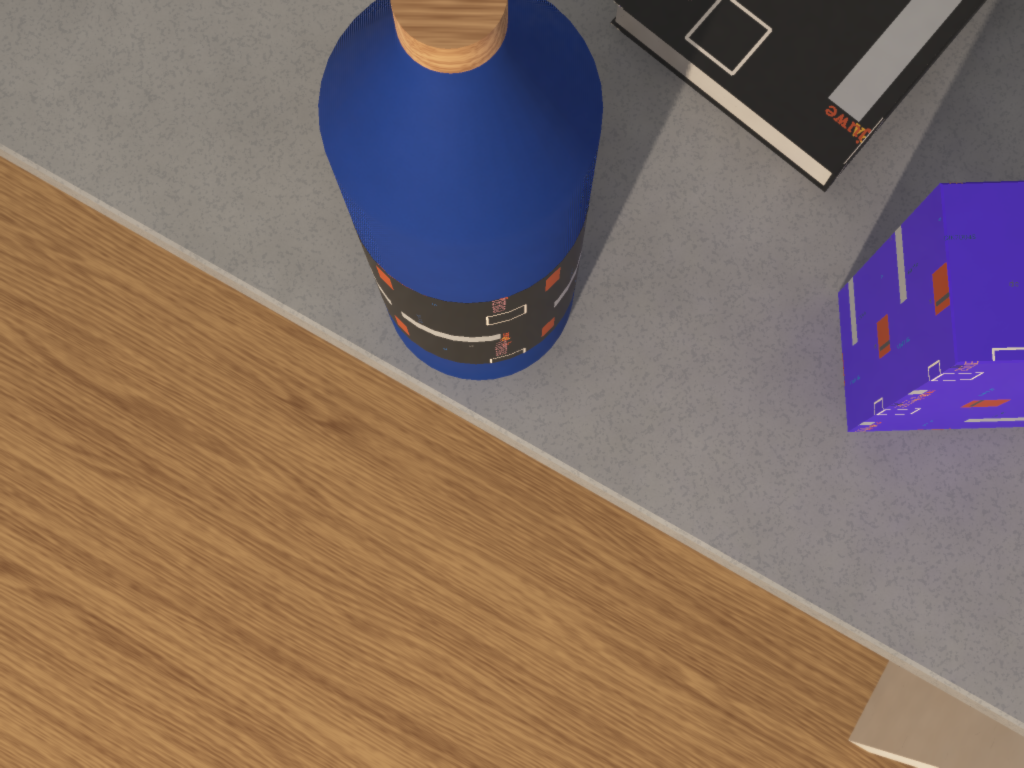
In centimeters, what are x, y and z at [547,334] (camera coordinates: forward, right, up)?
(62.4, 1.5, 2.2)

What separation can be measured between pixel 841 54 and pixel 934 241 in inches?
7.07

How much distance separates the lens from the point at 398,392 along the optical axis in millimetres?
1294

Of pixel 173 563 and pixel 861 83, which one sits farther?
pixel 173 563

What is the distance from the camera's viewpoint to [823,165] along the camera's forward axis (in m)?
0.66

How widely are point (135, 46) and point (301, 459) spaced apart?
24.95 inches

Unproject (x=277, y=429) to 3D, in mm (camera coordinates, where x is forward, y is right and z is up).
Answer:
(1289, -210, -41)

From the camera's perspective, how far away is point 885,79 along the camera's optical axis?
0.66m

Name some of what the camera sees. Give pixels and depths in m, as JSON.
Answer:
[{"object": "bottle", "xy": [466, 171], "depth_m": 0.412}]

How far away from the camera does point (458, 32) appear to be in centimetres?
36.4

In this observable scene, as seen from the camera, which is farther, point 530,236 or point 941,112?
point 941,112

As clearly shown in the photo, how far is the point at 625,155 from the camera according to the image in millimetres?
683

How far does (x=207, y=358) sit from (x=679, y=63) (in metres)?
0.72

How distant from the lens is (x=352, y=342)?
0.67 meters

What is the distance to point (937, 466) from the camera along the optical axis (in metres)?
0.66

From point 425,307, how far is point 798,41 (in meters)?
0.25

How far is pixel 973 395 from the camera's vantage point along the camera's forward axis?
22.23 inches

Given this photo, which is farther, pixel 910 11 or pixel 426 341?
pixel 910 11
